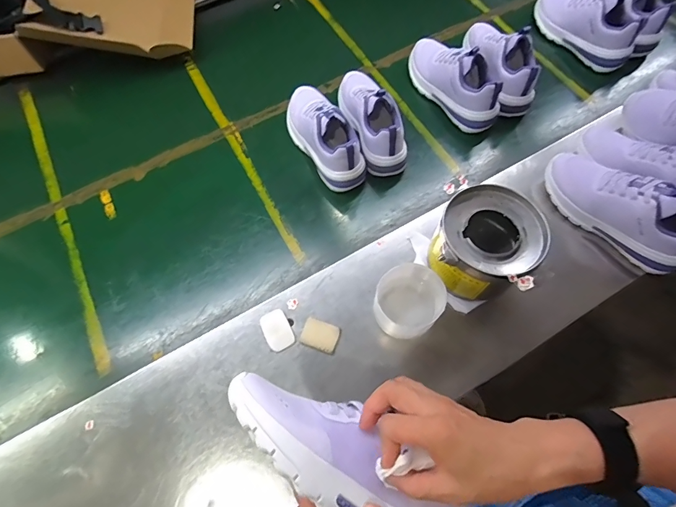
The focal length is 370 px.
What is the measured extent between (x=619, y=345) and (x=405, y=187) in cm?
100.1

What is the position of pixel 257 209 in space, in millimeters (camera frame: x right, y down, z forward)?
(-147, -81, 685)

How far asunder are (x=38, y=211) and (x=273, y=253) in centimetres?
45.0

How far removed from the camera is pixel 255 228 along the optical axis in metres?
0.668

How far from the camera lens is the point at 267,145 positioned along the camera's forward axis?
0.741 meters

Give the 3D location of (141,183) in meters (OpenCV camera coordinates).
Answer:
(-0.375, -0.134, 0.711)

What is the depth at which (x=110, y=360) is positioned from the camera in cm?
58.3

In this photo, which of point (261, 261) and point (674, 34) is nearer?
point (261, 261)

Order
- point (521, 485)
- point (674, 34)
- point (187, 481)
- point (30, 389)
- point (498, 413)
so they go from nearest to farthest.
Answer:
point (521, 485), point (187, 481), point (30, 389), point (674, 34), point (498, 413)

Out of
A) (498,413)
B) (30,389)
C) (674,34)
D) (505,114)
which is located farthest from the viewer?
(498,413)

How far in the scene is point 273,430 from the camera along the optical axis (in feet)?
0.969

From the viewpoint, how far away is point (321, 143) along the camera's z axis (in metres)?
0.649

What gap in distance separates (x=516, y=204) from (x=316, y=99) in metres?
0.417

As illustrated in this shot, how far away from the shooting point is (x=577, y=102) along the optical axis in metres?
0.790

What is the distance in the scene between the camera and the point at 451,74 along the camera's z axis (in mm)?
700

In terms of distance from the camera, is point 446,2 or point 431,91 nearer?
point 431,91

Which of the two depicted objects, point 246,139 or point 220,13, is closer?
point 246,139

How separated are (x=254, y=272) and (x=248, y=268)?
13 mm

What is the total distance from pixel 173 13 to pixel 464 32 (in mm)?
651

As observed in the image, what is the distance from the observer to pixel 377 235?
0.651 meters

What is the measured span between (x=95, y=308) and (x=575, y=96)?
102.2 cm

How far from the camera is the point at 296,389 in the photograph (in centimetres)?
53.4

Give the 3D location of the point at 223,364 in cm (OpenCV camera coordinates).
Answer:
(-16.7, 16.3, 54.5)
